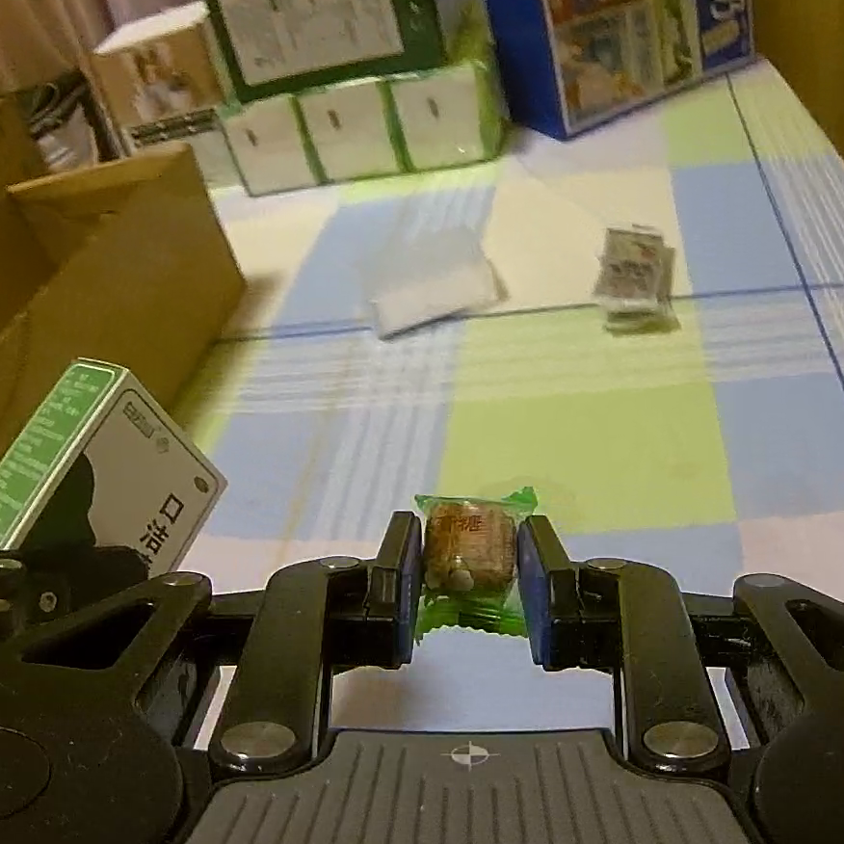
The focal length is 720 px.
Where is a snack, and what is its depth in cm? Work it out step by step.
Location: (467, 545)
Opposite edges: (475, 498), (475, 629)
Span in the image = 629 - 498 = 131 px
Real span ~ 2.7 cm
Depth = focal length * real span / span in the image = 720 * 2.7 / 131 = 14.8 cm
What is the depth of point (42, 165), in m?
1.425
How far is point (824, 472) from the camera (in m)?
0.326
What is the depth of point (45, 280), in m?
0.583
